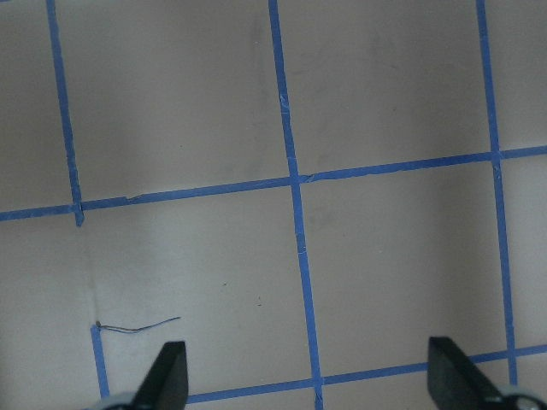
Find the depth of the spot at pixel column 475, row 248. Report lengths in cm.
46.9 cm.
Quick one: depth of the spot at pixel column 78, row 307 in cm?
44.8 cm.
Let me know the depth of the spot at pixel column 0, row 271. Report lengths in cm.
44.1 cm.
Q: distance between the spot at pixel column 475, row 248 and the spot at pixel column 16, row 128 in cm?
53.7 cm.
